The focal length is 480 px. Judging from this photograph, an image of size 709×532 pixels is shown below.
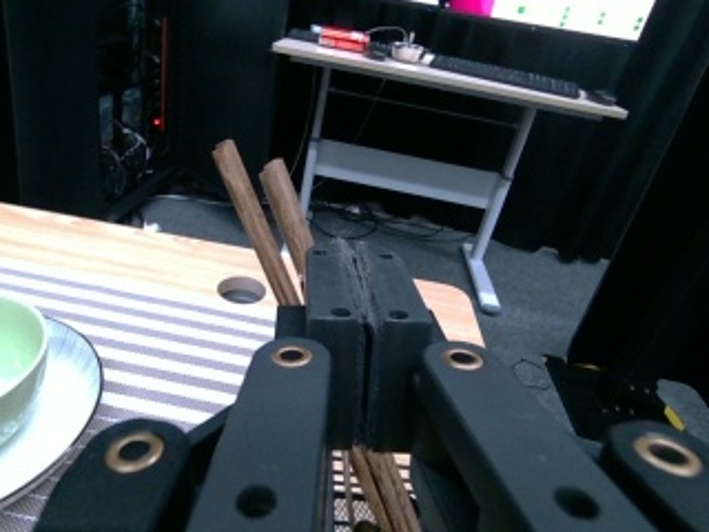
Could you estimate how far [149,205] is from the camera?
190.5 cm

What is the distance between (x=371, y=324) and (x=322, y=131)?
197.2 cm

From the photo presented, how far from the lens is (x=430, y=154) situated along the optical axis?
1995 mm

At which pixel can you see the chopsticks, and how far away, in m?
(255,227), 0.190 m

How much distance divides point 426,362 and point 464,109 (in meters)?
1.967

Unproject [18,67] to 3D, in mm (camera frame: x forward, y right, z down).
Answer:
(1173, -877, -520)

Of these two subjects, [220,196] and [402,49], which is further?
[220,196]

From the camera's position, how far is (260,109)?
1604 millimetres

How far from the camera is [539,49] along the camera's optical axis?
5.959 feet

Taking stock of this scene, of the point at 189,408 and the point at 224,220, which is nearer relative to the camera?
the point at 189,408

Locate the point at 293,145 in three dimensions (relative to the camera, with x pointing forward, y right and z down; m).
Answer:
(2.027, -0.261, -0.512)

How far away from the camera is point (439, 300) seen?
0.546 m

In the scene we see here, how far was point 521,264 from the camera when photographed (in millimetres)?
2108

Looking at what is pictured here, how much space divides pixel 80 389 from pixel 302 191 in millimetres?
1645

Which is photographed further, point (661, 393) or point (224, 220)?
point (224, 220)

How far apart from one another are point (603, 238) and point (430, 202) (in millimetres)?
754

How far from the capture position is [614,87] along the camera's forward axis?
1.881 meters

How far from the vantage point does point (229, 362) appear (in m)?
0.397
